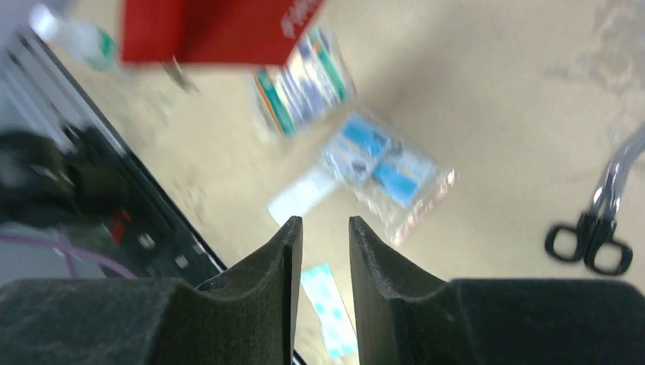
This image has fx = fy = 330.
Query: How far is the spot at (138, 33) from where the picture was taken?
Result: 16.5 centimetres
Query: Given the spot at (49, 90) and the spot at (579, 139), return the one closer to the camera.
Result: the spot at (579, 139)
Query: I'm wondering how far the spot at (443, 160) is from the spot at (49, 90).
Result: 54.3 centimetres
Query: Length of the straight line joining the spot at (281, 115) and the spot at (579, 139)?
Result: 28.1 centimetres
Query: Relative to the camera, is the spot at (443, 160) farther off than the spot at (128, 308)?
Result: yes
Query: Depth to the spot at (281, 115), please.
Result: 35.8 centimetres
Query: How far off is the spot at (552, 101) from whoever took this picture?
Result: 29.2 centimetres
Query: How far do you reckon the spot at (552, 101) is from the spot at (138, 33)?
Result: 32.2 centimetres
